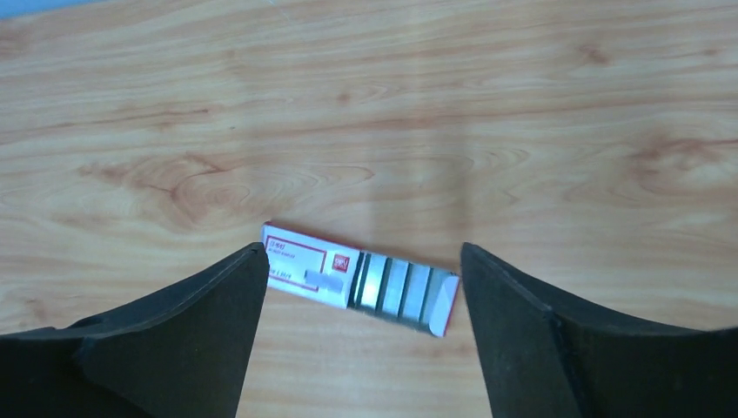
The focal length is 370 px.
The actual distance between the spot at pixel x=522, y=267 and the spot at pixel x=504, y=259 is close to 0.4 in.
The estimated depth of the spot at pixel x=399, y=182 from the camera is 9.2 in.
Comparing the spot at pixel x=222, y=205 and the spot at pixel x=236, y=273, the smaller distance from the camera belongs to the spot at pixel x=236, y=273.
